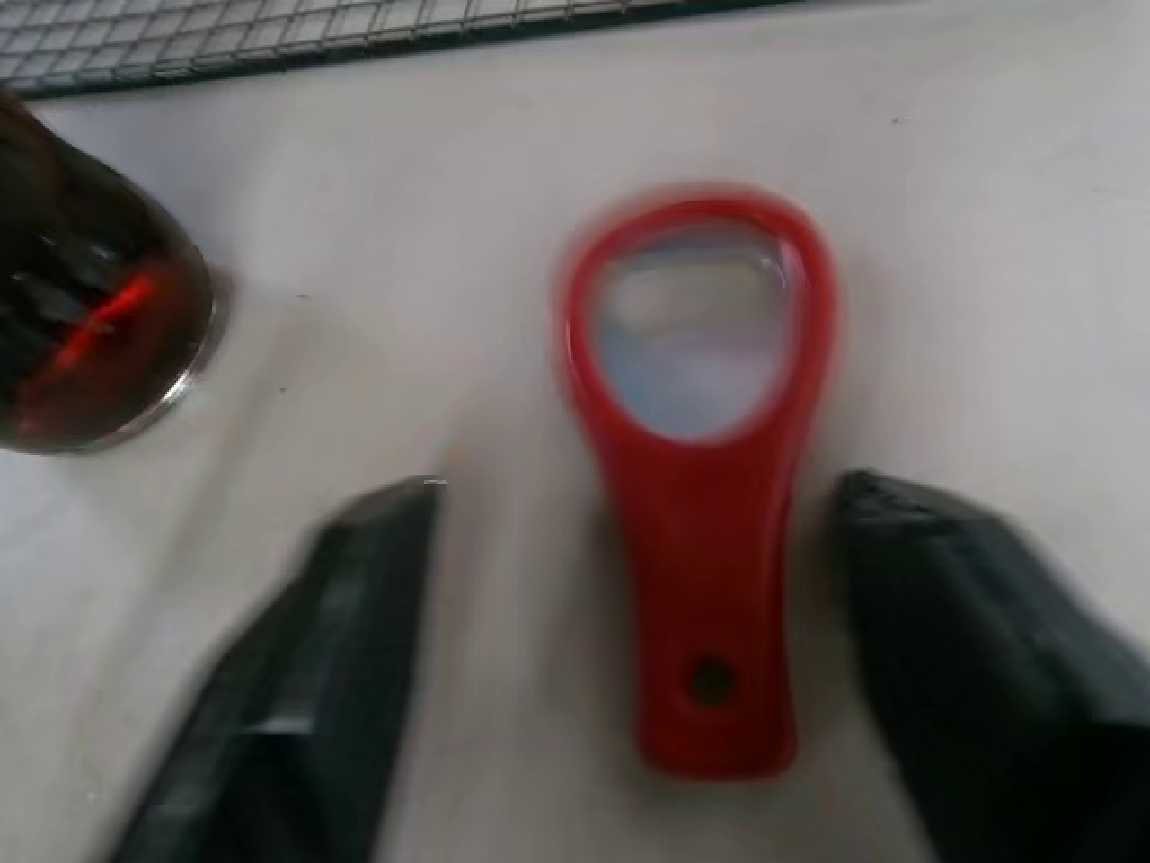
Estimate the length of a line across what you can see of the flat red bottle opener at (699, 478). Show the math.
Actual span ≈ 8.7 cm
Edge pixels: (699, 191), (699, 777)
Apparent span = 777 - 191 = 586 px
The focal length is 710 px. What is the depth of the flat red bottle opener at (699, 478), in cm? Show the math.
Depth = focal length × actual span / apparent span = 710 × 8.7 / 586 = 10.5 cm
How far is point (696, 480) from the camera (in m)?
0.10
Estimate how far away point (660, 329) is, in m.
0.11
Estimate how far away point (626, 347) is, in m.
0.11
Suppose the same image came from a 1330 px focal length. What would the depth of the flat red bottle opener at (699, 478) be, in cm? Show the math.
Depth = focal length × actual span / apparent span = 1330 × 8.7 / 586 = 19.7 cm
